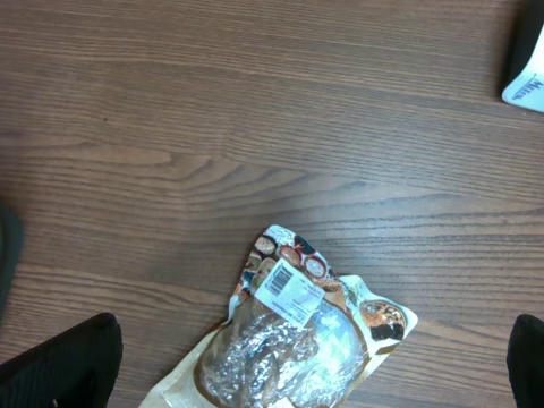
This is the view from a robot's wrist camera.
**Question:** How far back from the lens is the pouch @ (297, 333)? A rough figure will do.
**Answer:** ~305 mm

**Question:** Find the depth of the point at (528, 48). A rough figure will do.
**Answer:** ~298 mm

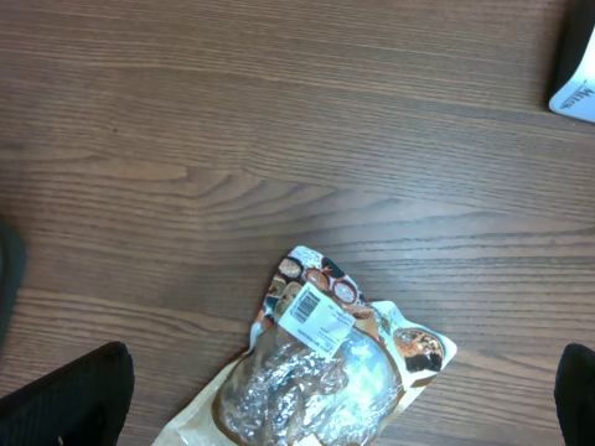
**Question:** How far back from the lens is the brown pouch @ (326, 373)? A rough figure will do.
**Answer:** ~305 mm

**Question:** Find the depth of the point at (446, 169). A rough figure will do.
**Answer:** ~344 mm

